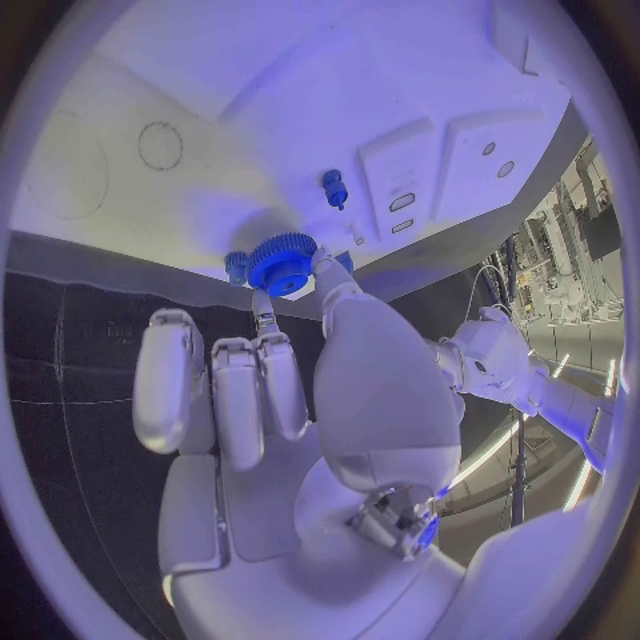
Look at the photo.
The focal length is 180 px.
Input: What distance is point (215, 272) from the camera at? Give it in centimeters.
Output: It's 16.5 cm away.
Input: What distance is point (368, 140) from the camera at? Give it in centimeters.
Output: It's 8.6 cm away.
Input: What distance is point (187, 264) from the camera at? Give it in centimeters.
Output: It's 13.7 cm away.
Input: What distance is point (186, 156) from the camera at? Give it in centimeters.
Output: It's 6.2 cm away.
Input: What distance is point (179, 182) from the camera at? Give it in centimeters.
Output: It's 7.2 cm away.
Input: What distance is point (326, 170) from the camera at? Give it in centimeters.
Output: It's 10.1 cm away.
